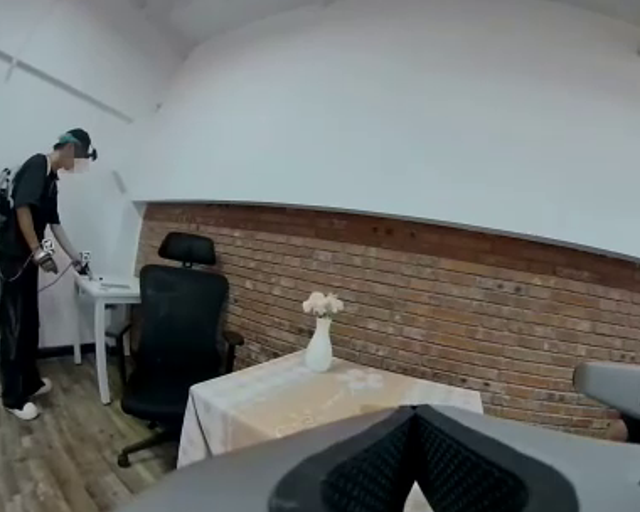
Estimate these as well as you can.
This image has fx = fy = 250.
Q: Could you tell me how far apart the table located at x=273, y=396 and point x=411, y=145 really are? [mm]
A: 1136 mm.
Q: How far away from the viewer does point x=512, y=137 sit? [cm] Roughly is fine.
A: 85 cm.
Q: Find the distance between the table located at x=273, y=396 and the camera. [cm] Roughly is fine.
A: 71 cm.
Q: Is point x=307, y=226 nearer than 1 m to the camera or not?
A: No.
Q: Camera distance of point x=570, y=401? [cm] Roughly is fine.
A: 66 cm.
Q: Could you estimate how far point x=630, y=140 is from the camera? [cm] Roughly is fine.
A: 55 cm.
